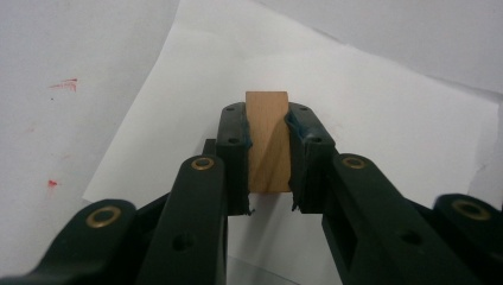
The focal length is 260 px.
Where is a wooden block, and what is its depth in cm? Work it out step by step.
Position in the image: (268, 139)
Edges: (267, 91), (269, 192)
Apparent span = sqrt((269 - 267)^2 + (192 - 91)^2) = 101 px
Actual span: about 3.7 cm
Depth = focal length * actual span / apparent span = 260 * 3.7 / 101 = 9.5 cm
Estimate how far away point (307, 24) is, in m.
0.121
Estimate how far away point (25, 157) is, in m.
0.106
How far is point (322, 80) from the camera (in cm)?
11.7
